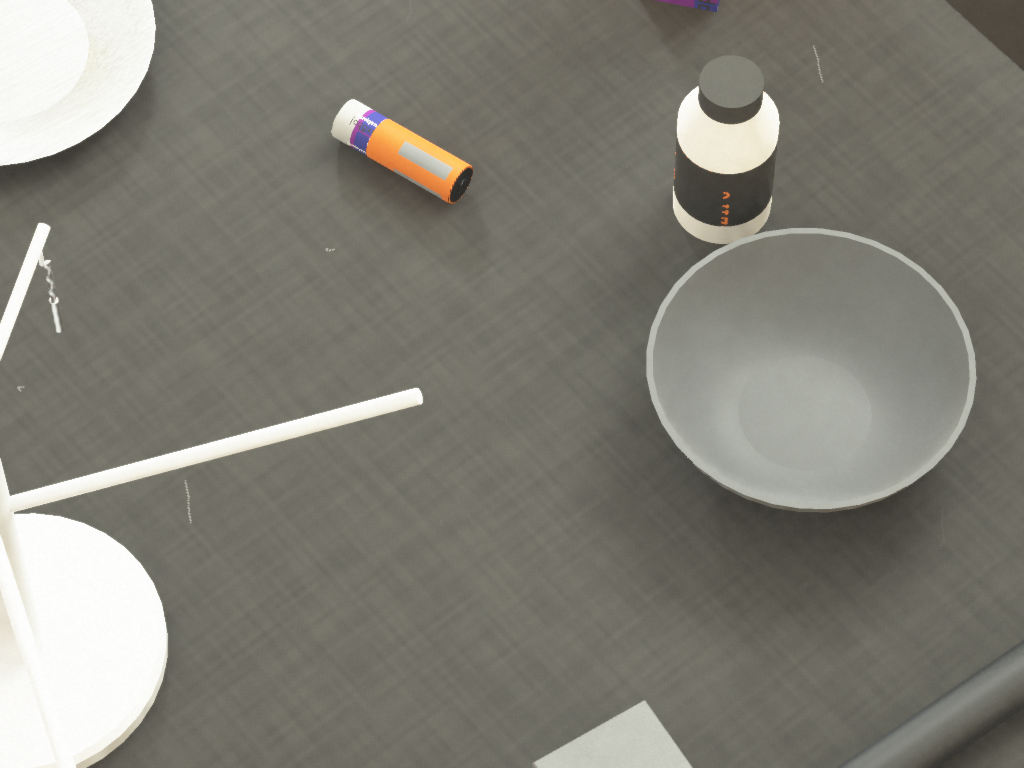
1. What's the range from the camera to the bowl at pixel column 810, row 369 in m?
1.71 m
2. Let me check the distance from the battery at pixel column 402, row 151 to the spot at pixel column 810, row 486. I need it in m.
0.26 m
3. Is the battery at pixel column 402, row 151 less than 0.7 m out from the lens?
no
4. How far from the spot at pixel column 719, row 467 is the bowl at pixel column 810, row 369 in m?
0.08 m
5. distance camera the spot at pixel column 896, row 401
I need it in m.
1.69 m
